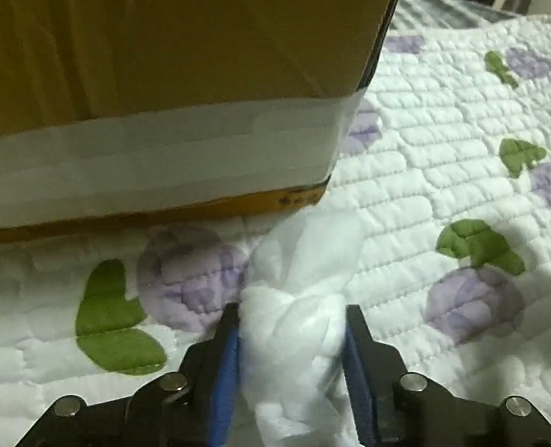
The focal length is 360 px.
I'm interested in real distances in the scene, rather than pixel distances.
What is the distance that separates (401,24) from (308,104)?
22.9 centimetres

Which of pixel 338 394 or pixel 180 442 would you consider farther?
pixel 338 394

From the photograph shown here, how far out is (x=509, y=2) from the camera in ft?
4.783

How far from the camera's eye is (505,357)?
0.374ft

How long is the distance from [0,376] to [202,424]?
9.6 cm

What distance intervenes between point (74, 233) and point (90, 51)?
87mm

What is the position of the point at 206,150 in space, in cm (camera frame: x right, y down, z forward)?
(-1.9, -2.0, 9.7)

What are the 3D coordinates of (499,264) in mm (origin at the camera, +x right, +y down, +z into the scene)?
(104, 19, 141)

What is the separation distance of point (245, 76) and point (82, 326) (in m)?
0.102

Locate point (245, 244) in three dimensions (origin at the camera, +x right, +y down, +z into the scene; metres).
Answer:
(-0.011, 0.008, 0.136)

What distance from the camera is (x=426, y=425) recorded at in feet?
0.199

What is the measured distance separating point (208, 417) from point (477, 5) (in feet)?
1.587

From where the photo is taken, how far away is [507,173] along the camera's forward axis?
0.172 meters

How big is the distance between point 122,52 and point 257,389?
0.095 m

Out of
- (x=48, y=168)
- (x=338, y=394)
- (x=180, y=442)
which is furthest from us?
(x=338, y=394)

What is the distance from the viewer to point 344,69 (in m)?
0.085

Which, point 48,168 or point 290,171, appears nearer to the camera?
point 48,168

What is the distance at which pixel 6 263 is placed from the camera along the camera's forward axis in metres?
0.119

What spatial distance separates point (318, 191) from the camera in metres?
0.137

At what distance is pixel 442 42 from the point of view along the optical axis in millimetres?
233

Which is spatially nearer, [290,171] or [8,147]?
[8,147]

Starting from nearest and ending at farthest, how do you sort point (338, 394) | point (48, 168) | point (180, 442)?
1. point (180, 442)
2. point (48, 168)
3. point (338, 394)

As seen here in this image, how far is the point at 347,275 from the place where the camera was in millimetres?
120
